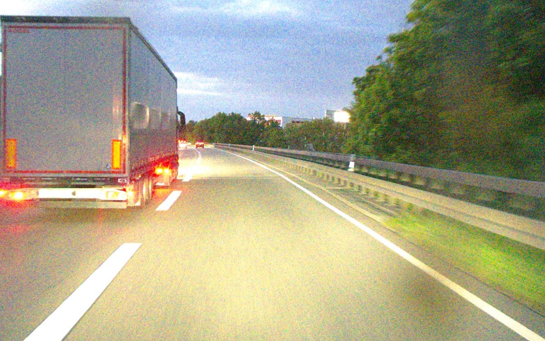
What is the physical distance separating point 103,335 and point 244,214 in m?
9.80

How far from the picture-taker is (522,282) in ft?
24.5

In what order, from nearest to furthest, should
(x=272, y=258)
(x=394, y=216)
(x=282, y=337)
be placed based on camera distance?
(x=282, y=337)
(x=272, y=258)
(x=394, y=216)

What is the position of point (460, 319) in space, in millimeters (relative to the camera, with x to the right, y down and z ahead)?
(1676, 1271, 6118)

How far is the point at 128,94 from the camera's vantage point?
12.9 metres

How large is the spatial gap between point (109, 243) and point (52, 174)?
1554mm

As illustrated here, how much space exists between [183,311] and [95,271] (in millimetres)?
2234

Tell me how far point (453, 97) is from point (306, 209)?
701 inches

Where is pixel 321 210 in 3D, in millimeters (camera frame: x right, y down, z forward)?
(1186, 921, 16502)

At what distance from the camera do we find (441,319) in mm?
6214

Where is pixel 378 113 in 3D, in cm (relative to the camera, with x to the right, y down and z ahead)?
(559, -287, 3571)

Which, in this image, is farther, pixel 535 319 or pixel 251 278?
pixel 251 278

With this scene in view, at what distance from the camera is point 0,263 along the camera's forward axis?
878 cm

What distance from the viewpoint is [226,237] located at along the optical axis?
1152 centimetres

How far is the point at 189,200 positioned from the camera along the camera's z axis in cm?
1851

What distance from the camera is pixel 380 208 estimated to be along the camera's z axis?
1598 centimetres

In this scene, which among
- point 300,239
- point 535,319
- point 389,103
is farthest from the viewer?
point 389,103

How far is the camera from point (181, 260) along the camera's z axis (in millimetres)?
9083

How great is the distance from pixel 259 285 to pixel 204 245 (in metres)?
3.13

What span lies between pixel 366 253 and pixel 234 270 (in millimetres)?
2390

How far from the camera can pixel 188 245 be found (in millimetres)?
10530

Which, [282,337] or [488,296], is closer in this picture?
[282,337]

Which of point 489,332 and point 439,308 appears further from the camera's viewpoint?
point 439,308
